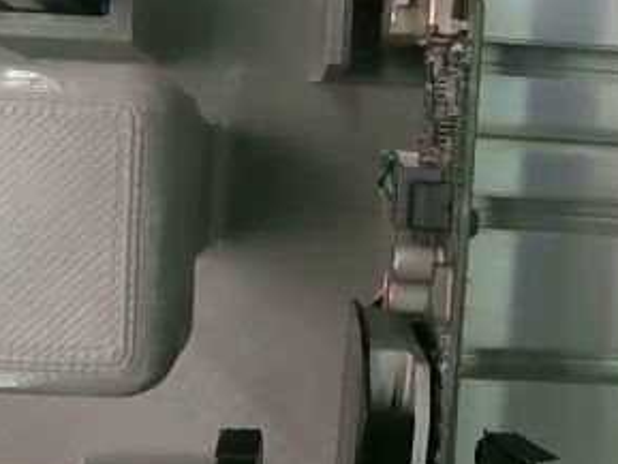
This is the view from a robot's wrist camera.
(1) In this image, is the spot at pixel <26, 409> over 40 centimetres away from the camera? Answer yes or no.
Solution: no
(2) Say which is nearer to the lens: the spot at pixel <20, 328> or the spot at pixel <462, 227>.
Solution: the spot at pixel <20, 328>
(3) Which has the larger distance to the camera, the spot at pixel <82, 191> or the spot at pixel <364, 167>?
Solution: the spot at pixel <364, 167>
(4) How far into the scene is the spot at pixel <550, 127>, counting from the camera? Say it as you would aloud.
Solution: twenty-two centimetres
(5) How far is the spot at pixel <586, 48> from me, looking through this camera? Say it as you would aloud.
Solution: twenty-one centimetres
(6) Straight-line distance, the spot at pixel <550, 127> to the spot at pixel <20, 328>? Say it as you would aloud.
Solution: seventeen centimetres
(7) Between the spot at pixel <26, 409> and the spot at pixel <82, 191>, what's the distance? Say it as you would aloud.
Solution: sixteen centimetres
